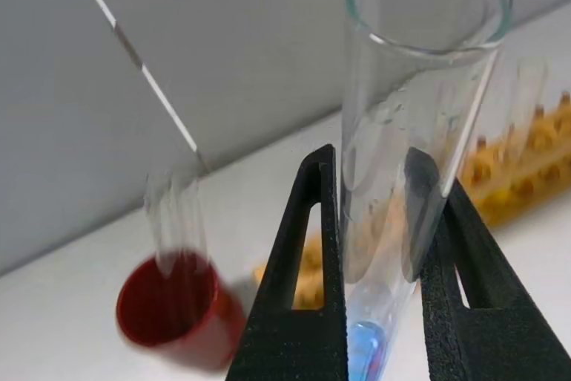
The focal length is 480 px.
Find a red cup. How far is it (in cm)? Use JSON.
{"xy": [179, 313], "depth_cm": 40.8}
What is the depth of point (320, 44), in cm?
48.9
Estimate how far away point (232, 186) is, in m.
0.523
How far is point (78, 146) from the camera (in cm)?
44.9
